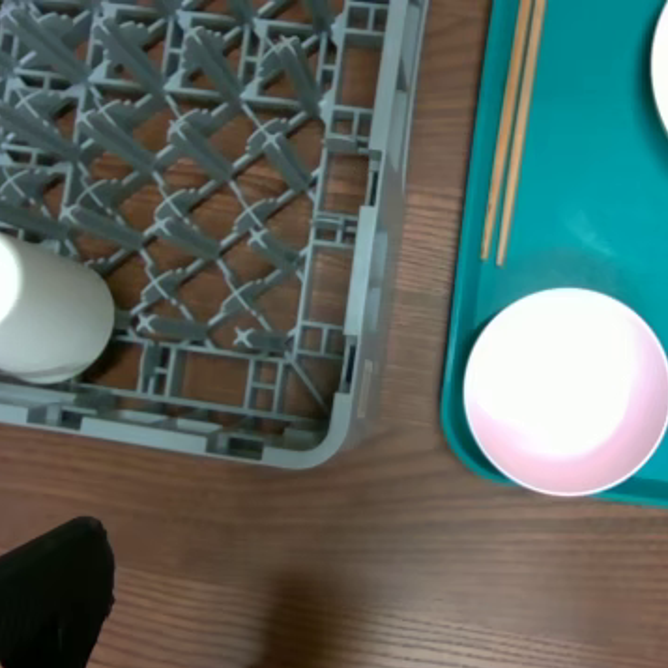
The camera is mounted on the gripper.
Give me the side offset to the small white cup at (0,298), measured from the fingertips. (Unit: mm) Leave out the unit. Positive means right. -189
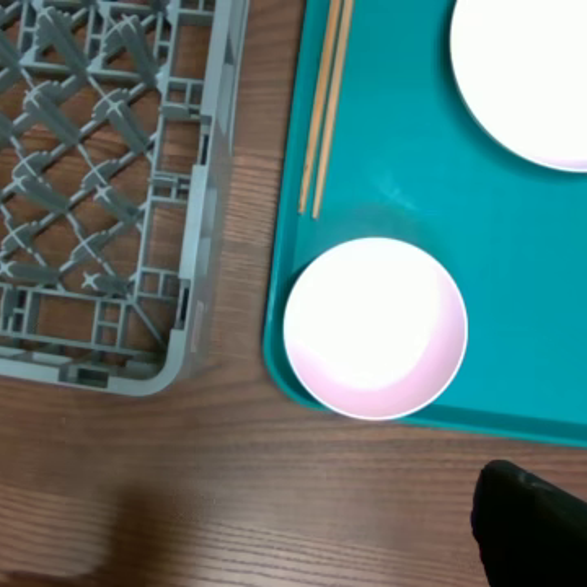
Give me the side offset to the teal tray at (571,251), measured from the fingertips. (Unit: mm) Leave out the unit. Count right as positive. 257
